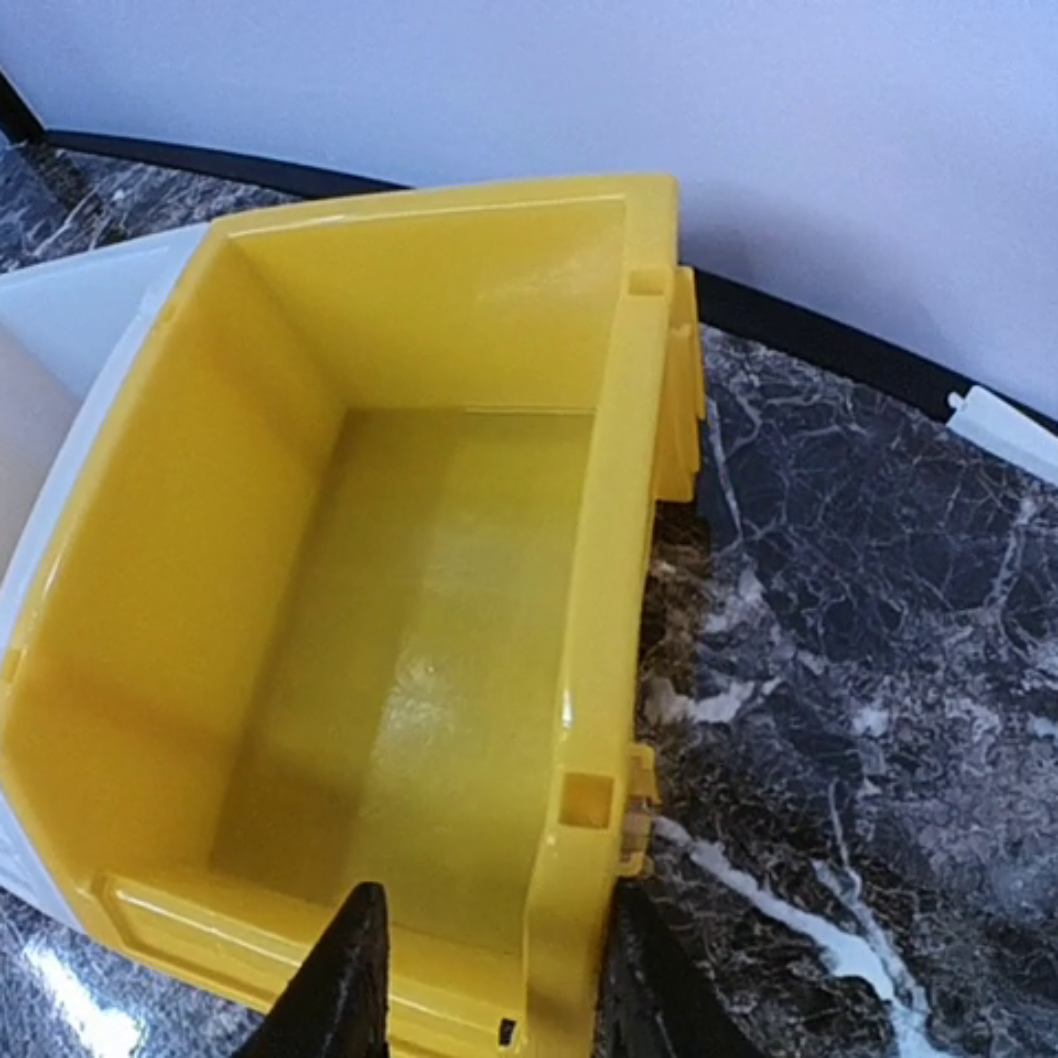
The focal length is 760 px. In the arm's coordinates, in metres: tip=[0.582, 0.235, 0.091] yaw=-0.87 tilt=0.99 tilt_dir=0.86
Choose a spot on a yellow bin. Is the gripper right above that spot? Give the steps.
Yellow bin: pixel (320, 655)
Where the gripper would land: (573, 918)
Gap right in the image ≈ -0.065 m
Gap up in the image ≈ 0.068 m
Image right, in the arm's axes = (cos(yaw), sin(yaw)) = (cos(-0.87), sin(-0.87)) = (0.645, -0.764)
Image up, in the arm's axes = (-sin(yaw), cos(yaw)) = (0.764, 0.645)
Move = gap right × image right + gap up × image up = -0.065 × (0.645, -0.764) + 0.068 × (0.764, 0.645) = (0.010, 0.094) m
Target = tip + move = (0.582, 0.235) + (0.010, 0.094) = (0.592, 0.329) m
Length of the move = √(0.010² + 0.094²) = 0.095 m
Lined up (within 0.02 m)? 0.095 ≥ 0.02, so no
